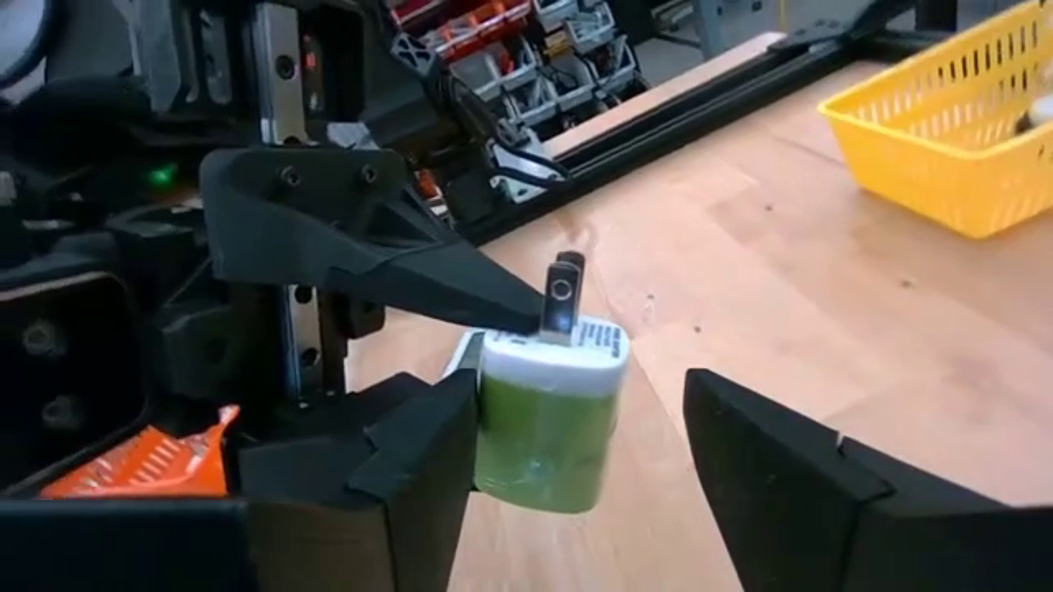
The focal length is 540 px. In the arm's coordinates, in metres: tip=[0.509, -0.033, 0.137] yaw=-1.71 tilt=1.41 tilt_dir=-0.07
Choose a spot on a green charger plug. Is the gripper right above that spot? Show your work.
Green charger plug: at (547, 413)
Where the gripper would land: (583, 387)
Offset right in the picture ~ -0.008 m
Offset up in the picture ~ -0.004 m
Picture right, in the arm's axes = (cos(yaw), sin(yaw)) = (cos(-1.71), sin(-1.71)) = (-0.139, -0.990)
Picture up, in the arm's axes = (-sin(yaw), cos(yaw)) = (0.990, -0.139)
Move = offset right * picture right + offset up * picture up = -0.008 * (-0.139, -0.990) + (-0.004) * (0.990, -0.139) = (-0.003, 0.008) m
Target = tip + move = (0.509, -0.033) + (-0.003, 0.008) = (0.506, -0.025) m
Distance to move = sqrt((-0.003)**2 + 0.008**2) = 0.009 m
Lined up (within 0.02 m)? 0.009 < 0.02, so yes
